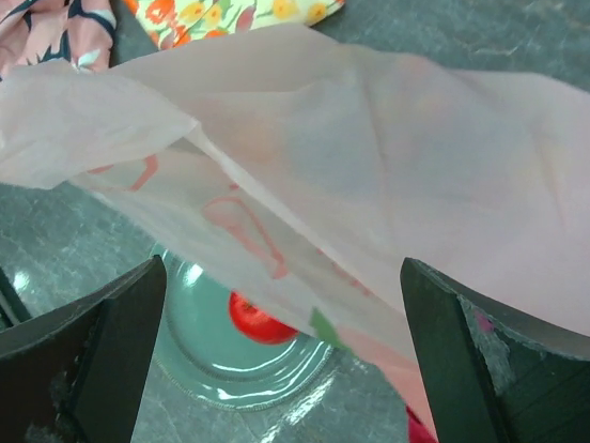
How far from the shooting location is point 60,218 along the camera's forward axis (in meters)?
0.51

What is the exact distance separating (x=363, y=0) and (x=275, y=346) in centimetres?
38.3

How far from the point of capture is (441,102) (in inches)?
16.18

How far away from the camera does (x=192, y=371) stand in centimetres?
43.5

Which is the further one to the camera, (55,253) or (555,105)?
(55,253)

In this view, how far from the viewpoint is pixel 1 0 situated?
50.7 centimetres

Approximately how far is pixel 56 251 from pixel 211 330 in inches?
8.98

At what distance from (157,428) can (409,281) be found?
16.35 inches

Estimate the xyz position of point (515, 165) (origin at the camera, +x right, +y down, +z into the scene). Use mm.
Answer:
(207, -53, 392)

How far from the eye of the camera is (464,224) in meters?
0.38

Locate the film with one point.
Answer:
(376, 157)

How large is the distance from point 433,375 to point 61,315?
9.9 centimetres

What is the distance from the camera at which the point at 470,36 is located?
42.7 cm

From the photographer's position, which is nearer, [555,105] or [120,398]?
[120,398]

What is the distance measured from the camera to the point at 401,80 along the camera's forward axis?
419mm

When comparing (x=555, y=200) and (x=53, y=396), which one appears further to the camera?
(x=555, y=200)

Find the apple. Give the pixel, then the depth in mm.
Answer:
[259,321], 365 mm

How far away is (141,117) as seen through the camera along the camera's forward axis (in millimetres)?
216

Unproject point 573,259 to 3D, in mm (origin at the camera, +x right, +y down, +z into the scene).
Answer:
(244, 33, 367)
